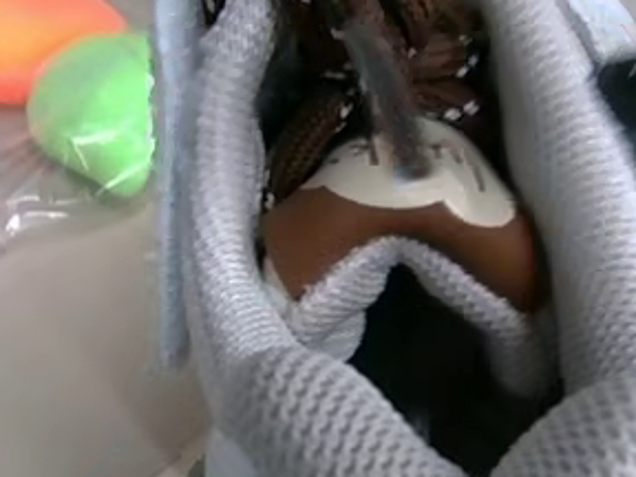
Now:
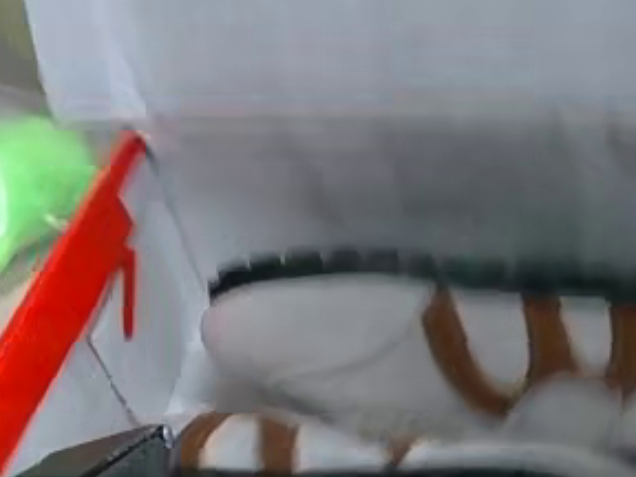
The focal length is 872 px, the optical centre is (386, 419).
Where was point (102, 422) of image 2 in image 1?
hidden
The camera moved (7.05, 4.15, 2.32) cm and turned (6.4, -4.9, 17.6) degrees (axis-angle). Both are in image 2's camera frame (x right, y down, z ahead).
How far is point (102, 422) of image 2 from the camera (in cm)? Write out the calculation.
Match in image 1: hidden, so can't triangulate
Depth ~ 24.5 cm
